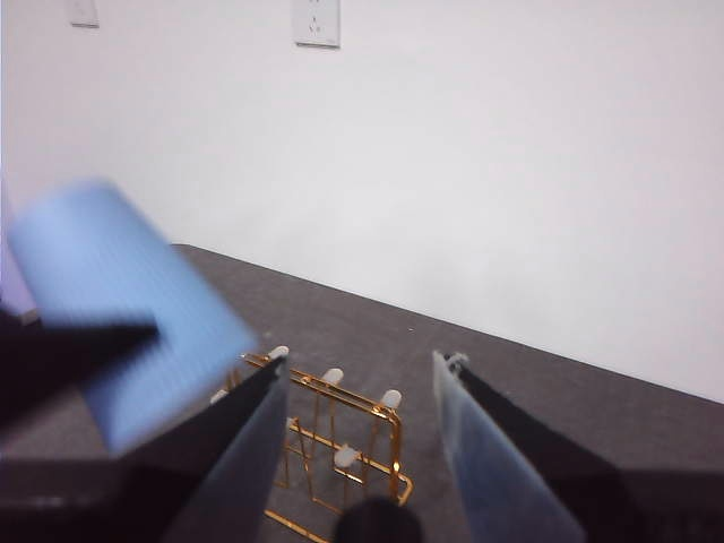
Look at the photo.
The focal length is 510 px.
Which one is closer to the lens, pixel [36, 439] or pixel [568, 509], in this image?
pixel [568, 509]
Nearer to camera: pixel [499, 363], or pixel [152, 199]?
pixel [499, 363]
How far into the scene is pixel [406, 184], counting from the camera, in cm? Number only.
87.0
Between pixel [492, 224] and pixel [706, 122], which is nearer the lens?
pixel [706, 122]
